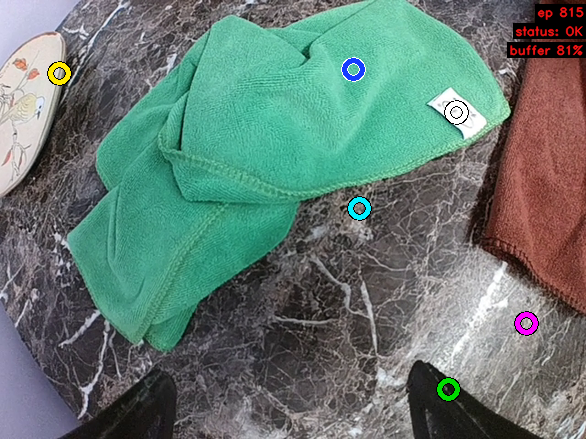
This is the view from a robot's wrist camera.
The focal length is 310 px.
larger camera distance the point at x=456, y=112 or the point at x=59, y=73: The point at x=59, y=73.
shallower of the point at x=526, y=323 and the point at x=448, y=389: The point at x=448, y=389.
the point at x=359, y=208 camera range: 7 inches.
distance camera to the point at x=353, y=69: 7 inches.
